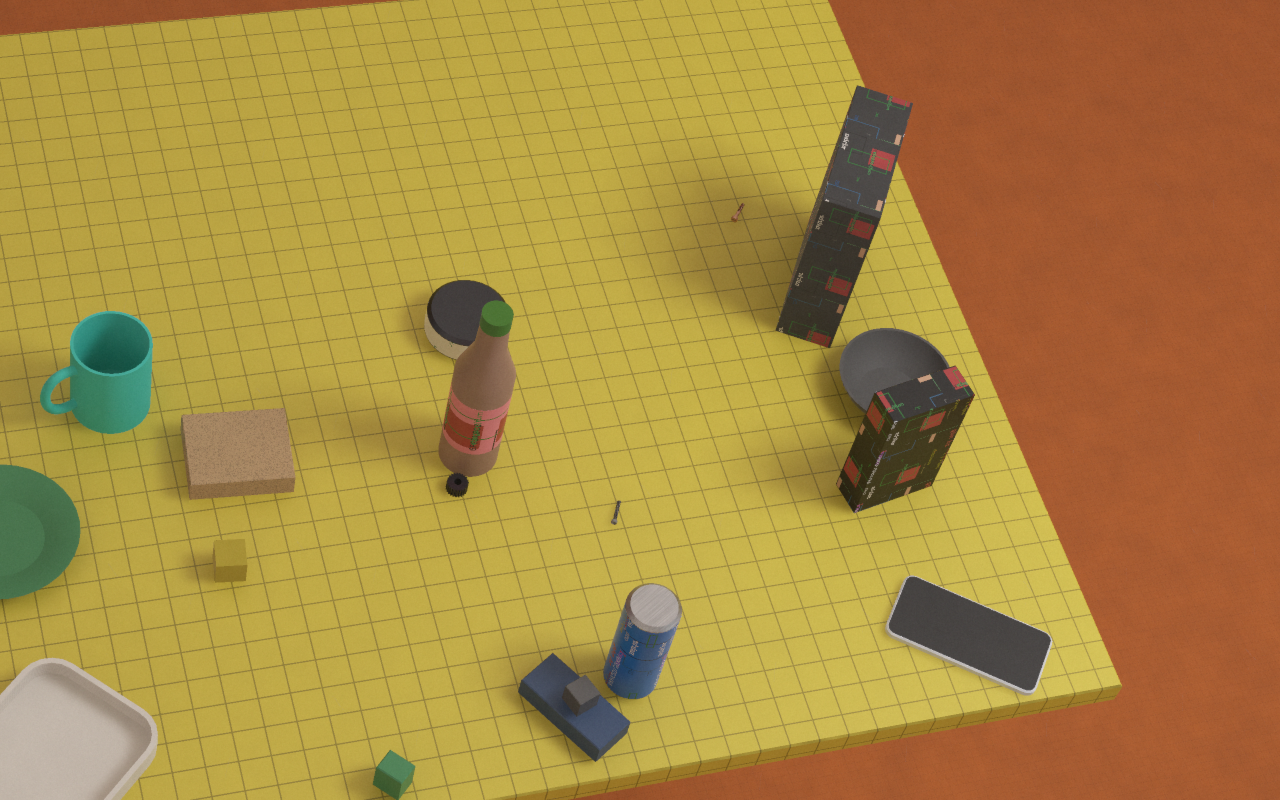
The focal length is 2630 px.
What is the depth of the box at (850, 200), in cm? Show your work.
Physical size ≈ 27.3 cm
Edges: (802, 338), (888, 95)
Size in pixels = √((888 − 802)² + (338 − 95)²) = 258 px
Distance from the camera = focal length × physical size ÷ size in pixels = 2630 × 27.3 ÷ 258 = 278.3 cm
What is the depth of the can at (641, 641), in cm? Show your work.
Physical size ≈ 5.2 cm
Edges: (615, 632), (668, 650)
Size in pixels = √((668 − 615)² + (650 − 632)²) = 56 px
Distance from the camera = focal length × physical size ÷ size in pixels = 2630 × 5.2 ÷ 56 = 244.2 cm
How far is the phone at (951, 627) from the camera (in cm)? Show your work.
Physical size ≈ 16.0 cm
Edges: (894, 603), (1043, 667)
Size in pixels = √((1043 − 894)² + (667 − 603)²) = 162 px
Distance from the camera = focal length × physical size ÷ size in pixels = 2630 × 16.0 ÷ 162 = 259.8 cm
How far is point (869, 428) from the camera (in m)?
2.59
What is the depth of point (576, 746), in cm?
246.5
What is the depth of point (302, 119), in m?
2.85
